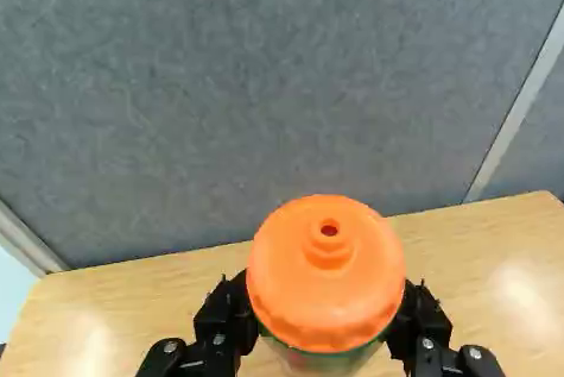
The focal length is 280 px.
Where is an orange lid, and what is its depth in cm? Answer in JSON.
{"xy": [325, 261], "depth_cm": 10.2}
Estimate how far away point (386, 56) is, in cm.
38.9
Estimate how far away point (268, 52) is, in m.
0.350
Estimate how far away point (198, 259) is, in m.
0.518
